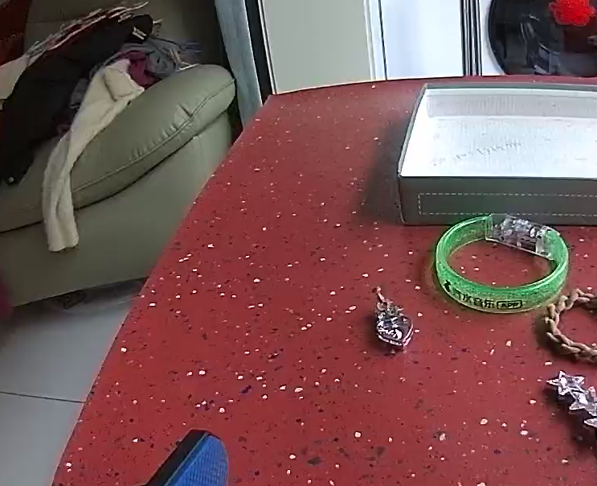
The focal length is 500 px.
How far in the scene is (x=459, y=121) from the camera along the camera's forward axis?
0.447 meters

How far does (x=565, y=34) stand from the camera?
1187 millimetres

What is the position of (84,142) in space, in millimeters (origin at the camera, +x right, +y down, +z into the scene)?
(-480, -223, 1009)

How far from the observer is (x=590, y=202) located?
0.263 metres

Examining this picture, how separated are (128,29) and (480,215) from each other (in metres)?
1.201

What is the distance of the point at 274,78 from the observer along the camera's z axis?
1220mm

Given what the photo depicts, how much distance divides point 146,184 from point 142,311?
31.30 inches

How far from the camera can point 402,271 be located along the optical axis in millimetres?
276

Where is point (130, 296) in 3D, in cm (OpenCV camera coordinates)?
(-46.7, 13.3, 130.4)

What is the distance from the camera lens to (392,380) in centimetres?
21.3

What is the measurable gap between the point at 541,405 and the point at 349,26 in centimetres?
108.6

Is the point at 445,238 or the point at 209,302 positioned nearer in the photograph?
the point at 445,238

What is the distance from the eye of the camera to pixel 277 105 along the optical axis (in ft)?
1.989

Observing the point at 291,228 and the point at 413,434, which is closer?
the point at 413,434

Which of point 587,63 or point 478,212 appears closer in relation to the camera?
point 478,212

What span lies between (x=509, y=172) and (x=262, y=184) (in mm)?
202

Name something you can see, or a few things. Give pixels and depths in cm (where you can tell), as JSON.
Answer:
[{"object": "star hair clip", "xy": [594, 422], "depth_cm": 15.6}, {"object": "green bangle", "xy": [501, 265]}, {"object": "grey tray", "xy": [596, 209], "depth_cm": 26.4}, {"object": "silver pendant", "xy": [393, 323], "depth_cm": 23.5}]

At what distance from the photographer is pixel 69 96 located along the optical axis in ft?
3.524
